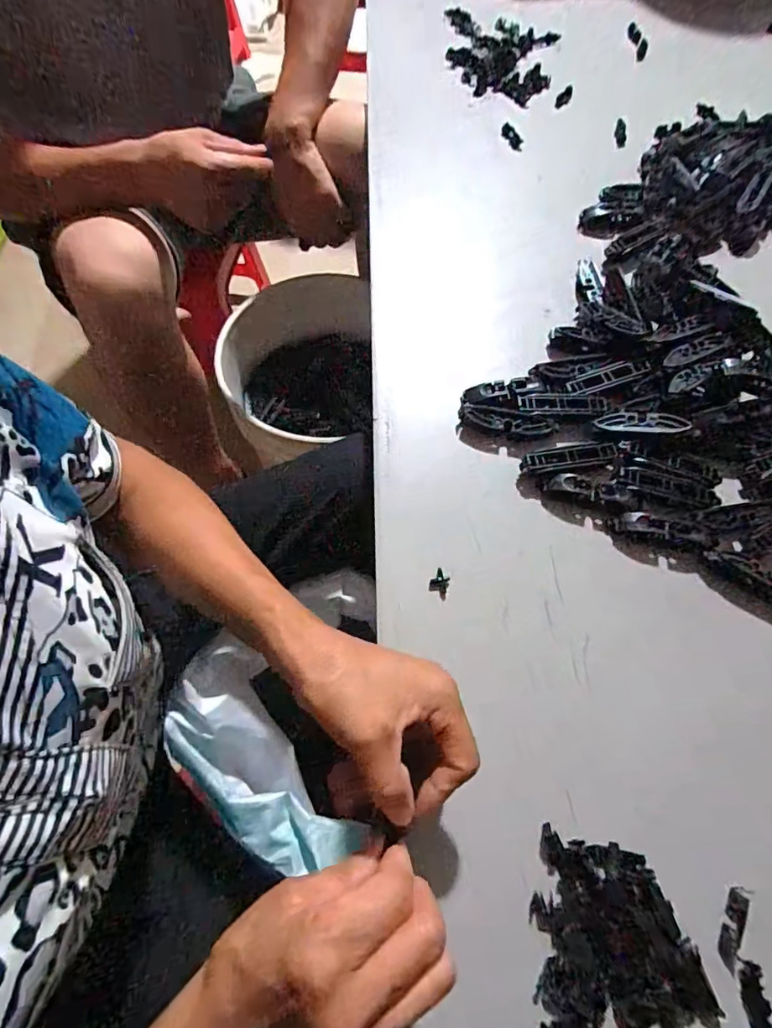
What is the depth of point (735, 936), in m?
0.293
